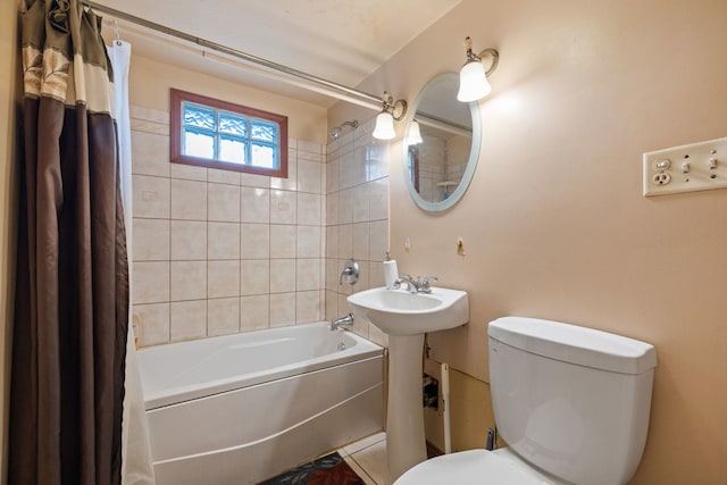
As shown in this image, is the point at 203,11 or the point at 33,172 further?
the point at 203,11

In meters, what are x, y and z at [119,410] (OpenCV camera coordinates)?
(-0.83, 0.57, 1.05)

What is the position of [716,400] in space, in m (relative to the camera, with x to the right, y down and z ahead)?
(0.88, 0.40, 0.78)

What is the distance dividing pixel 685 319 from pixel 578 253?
298mm

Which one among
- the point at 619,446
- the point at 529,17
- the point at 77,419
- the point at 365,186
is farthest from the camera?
the point at 365,186

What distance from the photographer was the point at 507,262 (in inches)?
48.4

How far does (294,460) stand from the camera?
5.16 feet

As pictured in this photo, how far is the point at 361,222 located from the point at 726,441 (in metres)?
1.73

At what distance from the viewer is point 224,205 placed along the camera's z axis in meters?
2.13

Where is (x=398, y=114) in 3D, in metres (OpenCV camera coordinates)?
(0.20, -0.73, 1.75)

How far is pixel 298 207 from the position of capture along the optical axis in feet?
7.95

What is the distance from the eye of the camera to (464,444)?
1380mm

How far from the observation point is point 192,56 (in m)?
1.86

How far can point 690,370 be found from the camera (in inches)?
31.9

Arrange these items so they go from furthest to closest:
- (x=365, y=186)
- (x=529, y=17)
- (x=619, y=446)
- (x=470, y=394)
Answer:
(x=365, y=186) → (x=470, y=394) → (x=529, y=17) → (x=619, y=446)

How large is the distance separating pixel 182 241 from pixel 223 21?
4.21ft

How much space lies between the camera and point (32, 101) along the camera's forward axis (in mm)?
920

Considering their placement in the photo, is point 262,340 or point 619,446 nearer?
point 619,446

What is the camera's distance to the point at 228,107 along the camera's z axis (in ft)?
7.06

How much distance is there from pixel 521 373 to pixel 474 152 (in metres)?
0.88

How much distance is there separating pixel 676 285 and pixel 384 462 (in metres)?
1.48

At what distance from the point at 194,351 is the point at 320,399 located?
92 centimetres

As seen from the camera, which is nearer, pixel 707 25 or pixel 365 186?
pixel 707 25
